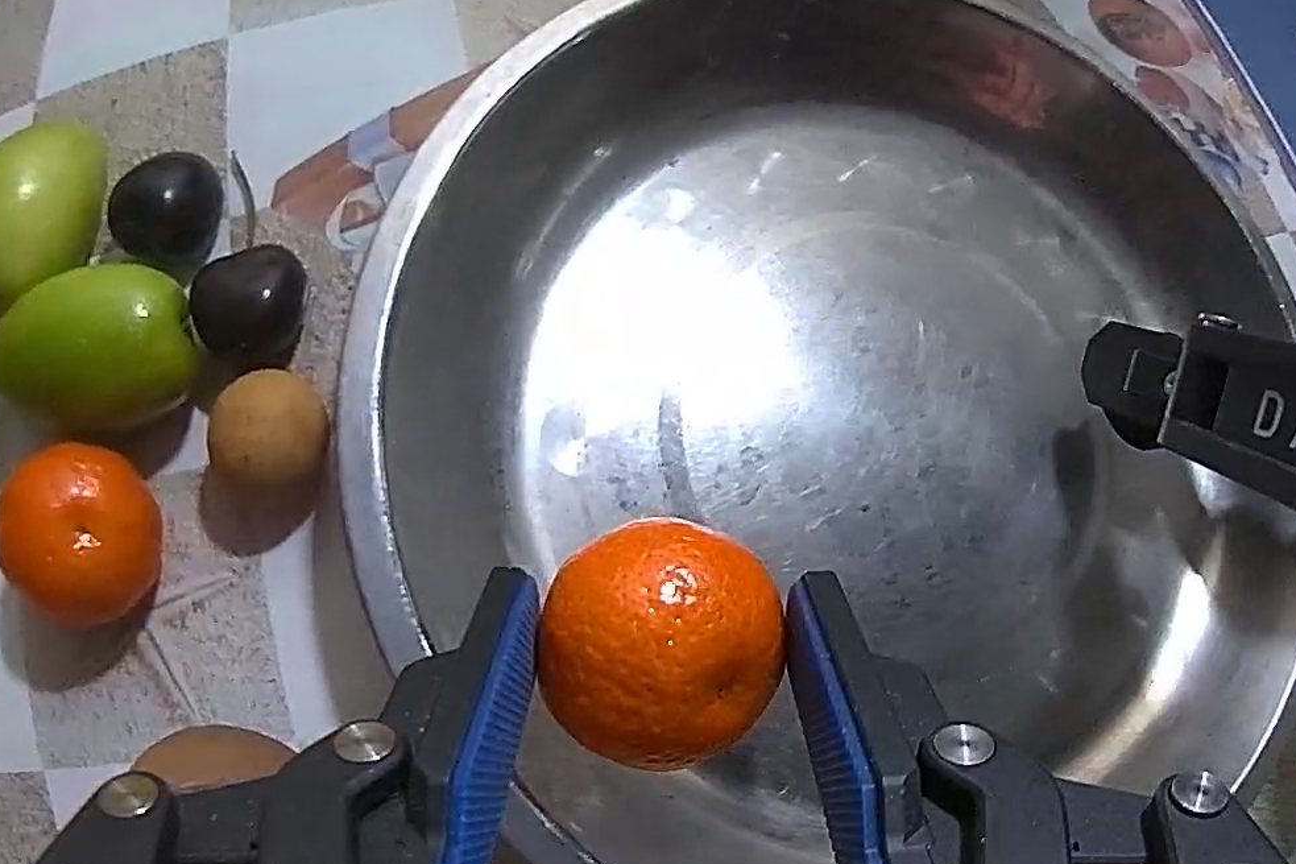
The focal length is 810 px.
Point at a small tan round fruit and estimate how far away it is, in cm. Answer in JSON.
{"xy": [269, 433], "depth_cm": 14.2}
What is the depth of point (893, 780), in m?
0.071
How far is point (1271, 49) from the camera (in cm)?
27.3
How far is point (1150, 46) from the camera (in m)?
0.248
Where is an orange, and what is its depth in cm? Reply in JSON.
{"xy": [665, 623], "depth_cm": 10.7}
